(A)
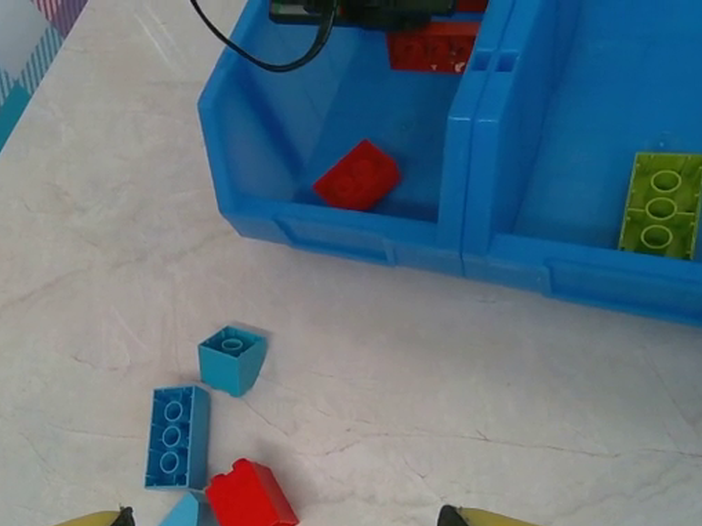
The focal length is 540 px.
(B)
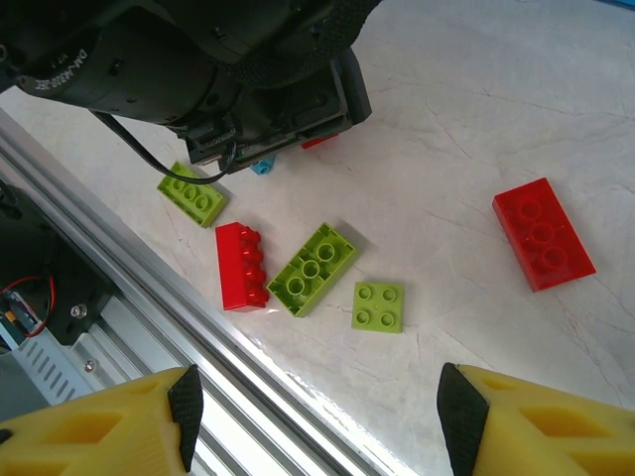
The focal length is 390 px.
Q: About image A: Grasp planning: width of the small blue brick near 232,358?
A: 4.1 cm
